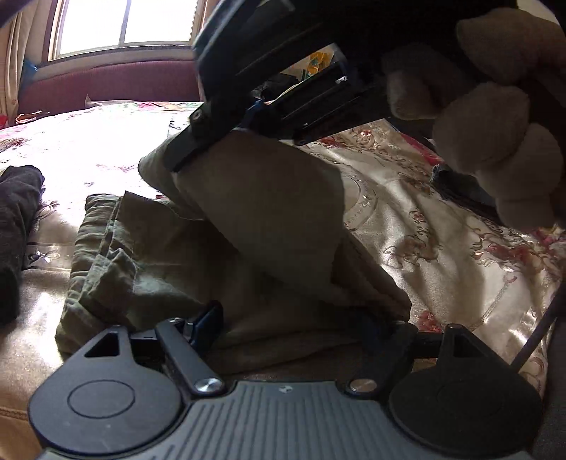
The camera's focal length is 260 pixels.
What's the distance from my viewpoint to the floral satin bedspread near column 442, row 230? Use a full sentence.
The camera sees the floral satin bedspread near column 442, row 230 at a depth of 39.2 centimetres.
Compute the norm of the vector from the floral satin bedspread near column 442, row 230 to the maroon headboard near column 106, row 81. Use a full sentence.
From the floral satin bedspread near column 442, row 230 to the maroon headboard near column 106, row 81 it is 232.1 centimetres.
Do you think the maroon headboard near column 106, row 81 or pixel column 111, row 362 is closer to the camera? Use a full sentence.
Between the maroon headboard near column 106, row 81 and pixel column 111, row 362, the one closer to the camera is pixel column 111, row 362.
Work out how far pixel column 419, row 82 is from the camera's viewpoint. Use a full sentence.
In camera coordinates, pixel column 419, row 82 has a depth of 6.7 centimetres.
